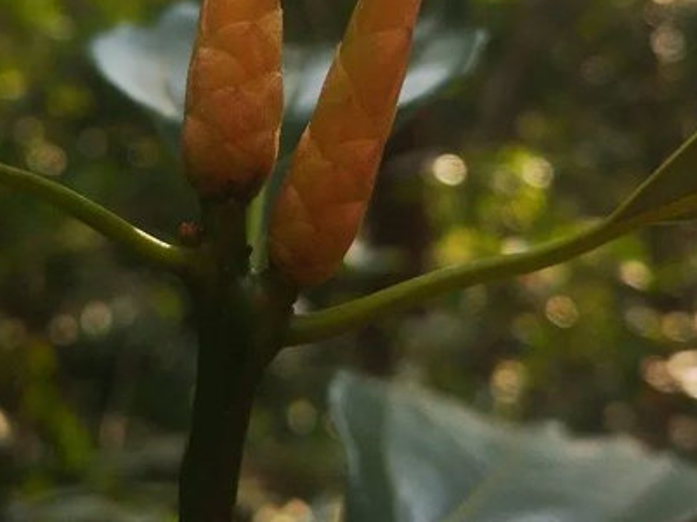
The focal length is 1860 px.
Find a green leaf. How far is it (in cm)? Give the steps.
Pixel: (302, 68)
Endpoints: (97, 68), (472, 65)
Apparent size = √((472 − 97)² + (68 − 65)²) = 375 px
Physical size ≈ 6.1 cm
Distance from the camera = focal length × physical size / apparent size = 1860 × 6.1 / 375 = 30.3 cm
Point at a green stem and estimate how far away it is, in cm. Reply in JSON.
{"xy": [215, 474], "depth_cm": 18.9}
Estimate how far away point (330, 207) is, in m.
0.18
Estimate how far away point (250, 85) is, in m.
0.18
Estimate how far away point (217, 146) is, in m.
0.18
